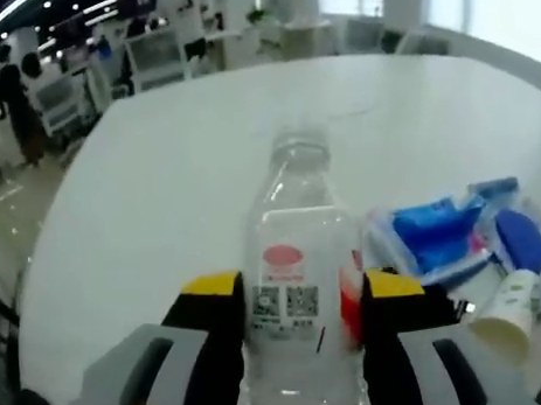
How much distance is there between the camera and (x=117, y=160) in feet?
1.47

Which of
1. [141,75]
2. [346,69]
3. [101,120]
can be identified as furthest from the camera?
[141,75]

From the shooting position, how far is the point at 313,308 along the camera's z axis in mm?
84

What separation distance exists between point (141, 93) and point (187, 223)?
2.642 ft

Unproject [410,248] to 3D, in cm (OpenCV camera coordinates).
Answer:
(12.2, 4.4, 19.3)

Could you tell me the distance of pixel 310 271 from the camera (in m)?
0.09

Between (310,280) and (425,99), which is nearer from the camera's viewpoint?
(310,280)

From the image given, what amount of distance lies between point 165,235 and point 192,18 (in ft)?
7.88

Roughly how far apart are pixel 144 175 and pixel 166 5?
2.27 meters

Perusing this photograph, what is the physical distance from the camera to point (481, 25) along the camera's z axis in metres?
1.18

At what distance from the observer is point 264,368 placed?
0.08 metres

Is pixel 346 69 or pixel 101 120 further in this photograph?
pixel 346 69

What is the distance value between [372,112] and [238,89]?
405mm

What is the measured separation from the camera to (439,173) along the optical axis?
319 millimetres

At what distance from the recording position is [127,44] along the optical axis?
1299 millimetres

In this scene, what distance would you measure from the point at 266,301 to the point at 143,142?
0.52 m

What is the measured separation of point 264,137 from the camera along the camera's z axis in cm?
44.7

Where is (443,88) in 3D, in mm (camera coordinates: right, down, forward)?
(578, -371, 618)

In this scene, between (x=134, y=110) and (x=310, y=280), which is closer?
(x=310, y=280)

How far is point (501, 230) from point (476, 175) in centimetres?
13.3

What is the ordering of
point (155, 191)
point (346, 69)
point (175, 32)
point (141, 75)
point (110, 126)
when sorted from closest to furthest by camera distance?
point (155, 191), point (110, 126), point (346, 69), point (175, 32), point (141, 75)

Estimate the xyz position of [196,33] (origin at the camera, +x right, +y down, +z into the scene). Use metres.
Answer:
(-0.770, -1.587, 1.915)

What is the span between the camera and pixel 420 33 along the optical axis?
1009mm
